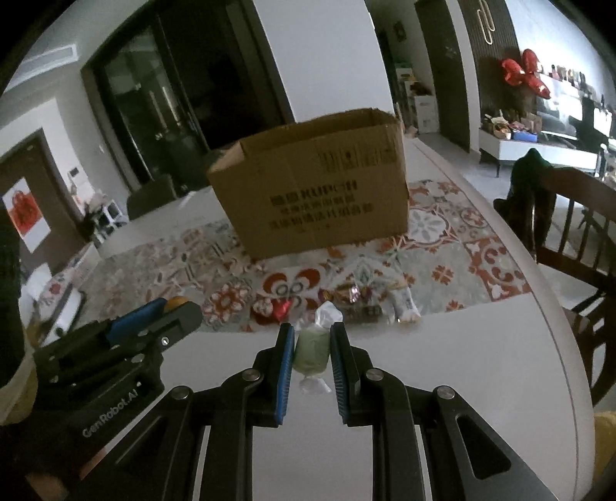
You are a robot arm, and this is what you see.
The depth gap between the pale green wrapped candy near (313,352) and the farther box near (312,193) is 15.6 cm.
Depth-wise, of the spot at (363,242) and the white packet near (402,305), the nearer is the white packet near (402,305).
In camera coordinates, the spot at (358,100) has a depth of 110.1 cm.
Checking the round white table near (481,365) against the red packet near (275,308), the farther from the camera turns out to be the red packet.
Along the camera's viewing axis, the spot at (492,183) is 153.9 cm out.
